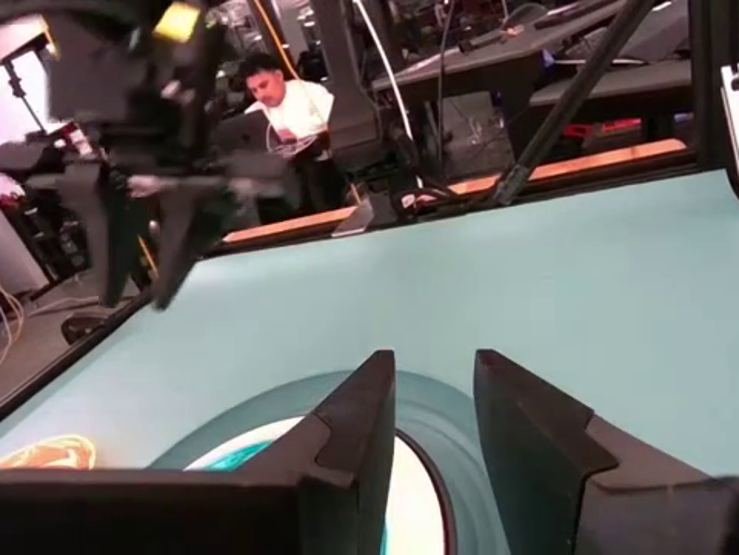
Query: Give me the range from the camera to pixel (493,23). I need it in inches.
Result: 42.4
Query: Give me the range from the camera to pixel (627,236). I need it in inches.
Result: 17.0
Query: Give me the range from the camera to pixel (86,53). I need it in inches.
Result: 10.0
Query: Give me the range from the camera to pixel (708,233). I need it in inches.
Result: 15.7
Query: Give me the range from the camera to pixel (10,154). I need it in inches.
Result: 12.0
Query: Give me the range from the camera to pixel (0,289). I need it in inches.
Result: 156.2
